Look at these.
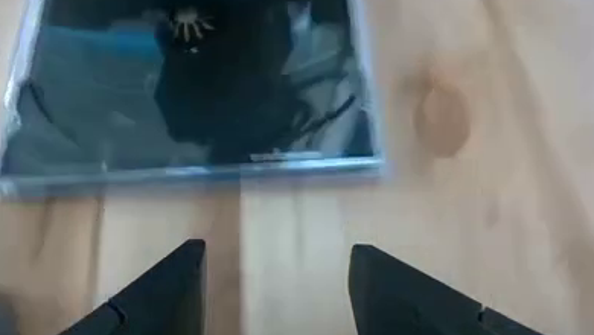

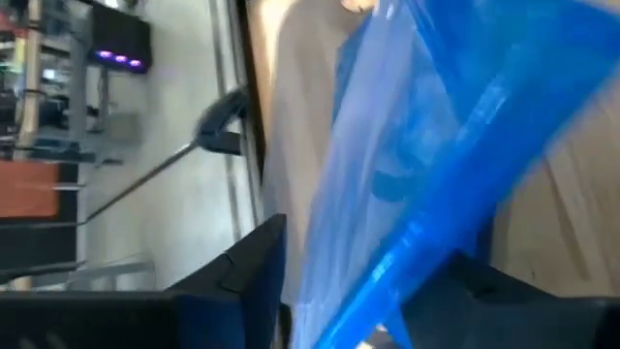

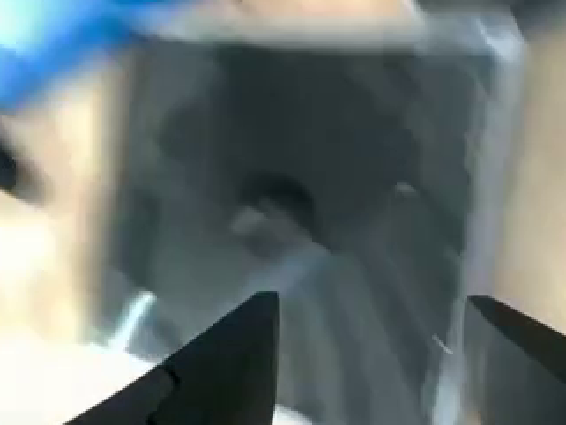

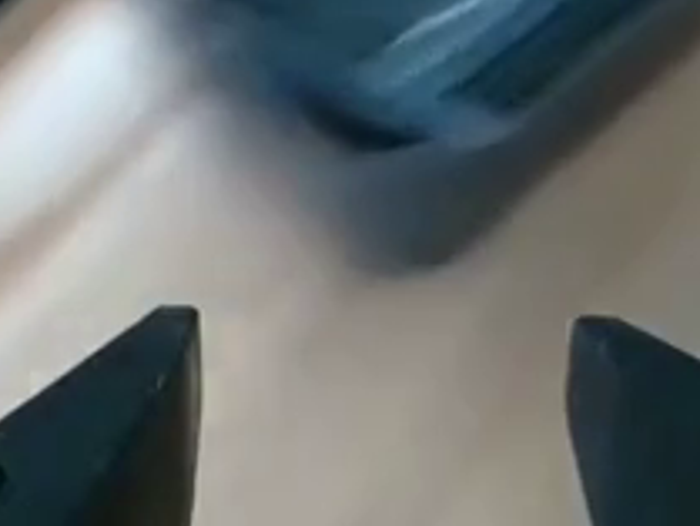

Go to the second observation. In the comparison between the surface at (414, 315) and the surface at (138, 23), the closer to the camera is the surface at (414, 315).
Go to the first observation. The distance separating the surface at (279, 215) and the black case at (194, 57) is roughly 6.5 cm.
